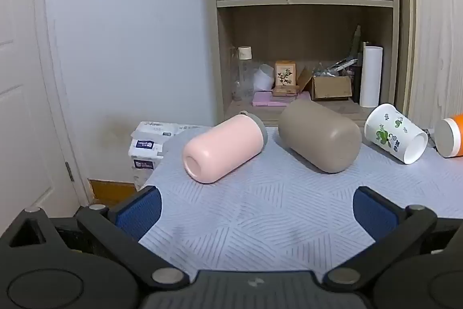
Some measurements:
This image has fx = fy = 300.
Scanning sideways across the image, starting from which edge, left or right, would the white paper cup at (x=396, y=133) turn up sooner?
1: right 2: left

1

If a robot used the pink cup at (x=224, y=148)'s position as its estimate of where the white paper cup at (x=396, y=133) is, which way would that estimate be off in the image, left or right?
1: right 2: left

2

